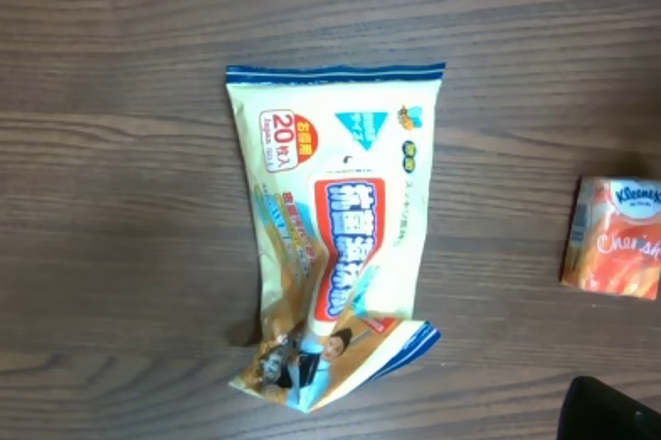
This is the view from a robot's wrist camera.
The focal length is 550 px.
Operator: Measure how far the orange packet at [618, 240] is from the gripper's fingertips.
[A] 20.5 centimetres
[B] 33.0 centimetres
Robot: [B] 33.0 centimetres
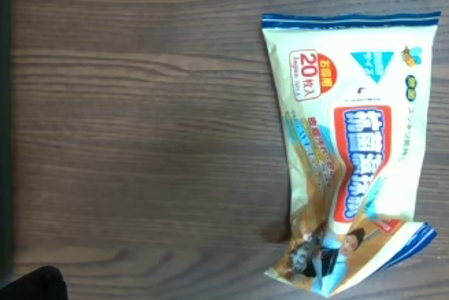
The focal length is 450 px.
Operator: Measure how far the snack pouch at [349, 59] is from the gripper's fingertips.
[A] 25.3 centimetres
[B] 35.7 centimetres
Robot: [A] 25.3 centimetres
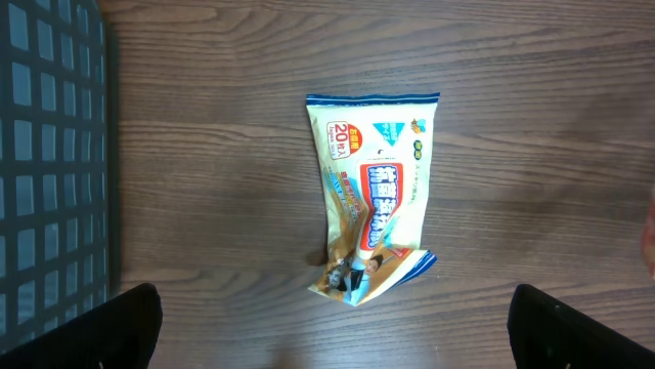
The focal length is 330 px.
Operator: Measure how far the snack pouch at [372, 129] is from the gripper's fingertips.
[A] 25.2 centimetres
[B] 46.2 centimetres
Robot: [A] 25.2 centimetres
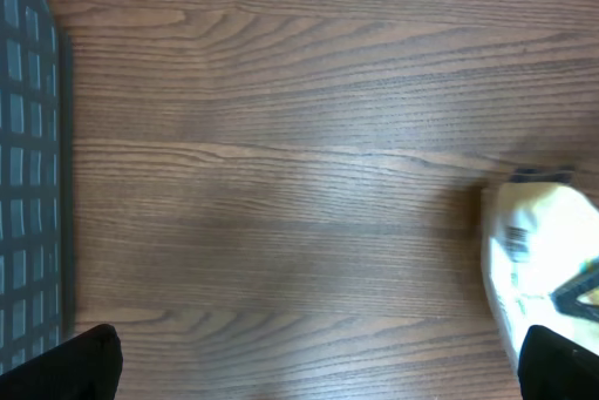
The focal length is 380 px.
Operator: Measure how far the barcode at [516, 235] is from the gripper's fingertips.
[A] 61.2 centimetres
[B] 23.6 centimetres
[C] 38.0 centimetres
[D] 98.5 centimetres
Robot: [B] 23.6 centimetres
